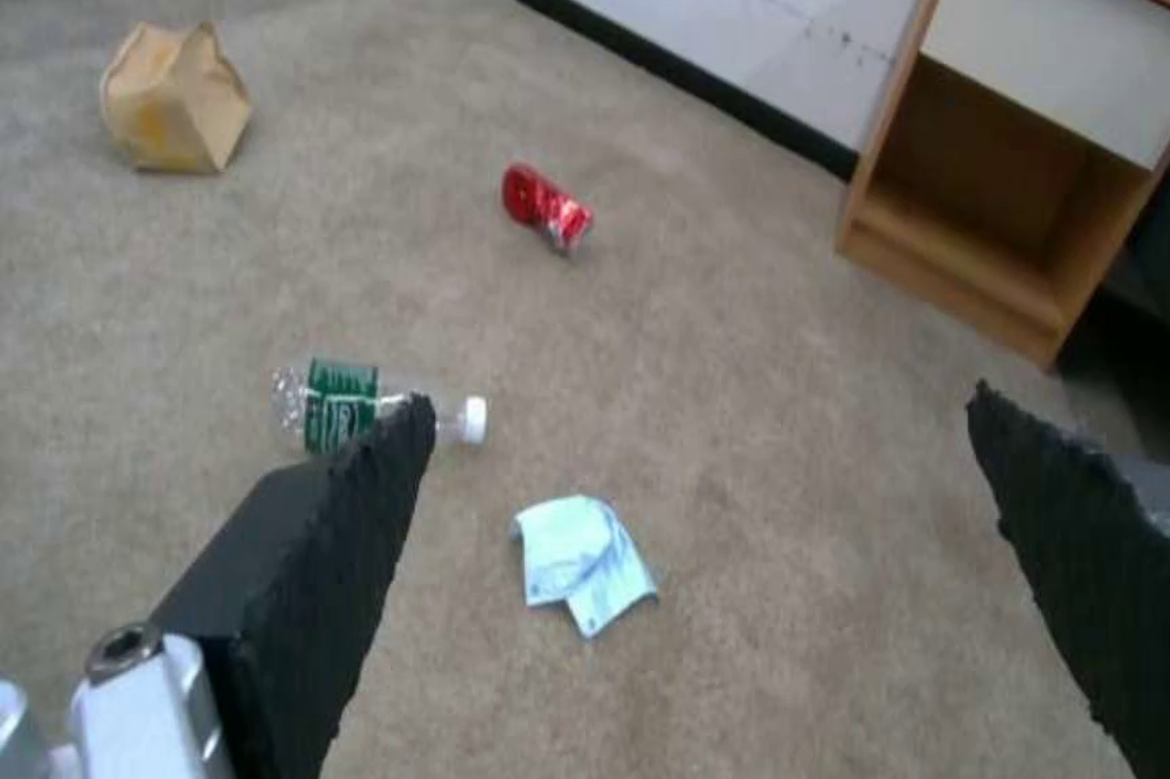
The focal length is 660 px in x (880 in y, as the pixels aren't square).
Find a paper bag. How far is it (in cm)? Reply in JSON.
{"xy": [174, 100], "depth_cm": 70.5}
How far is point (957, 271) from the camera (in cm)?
110.4
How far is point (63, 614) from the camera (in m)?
0.427
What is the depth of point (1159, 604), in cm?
8.1
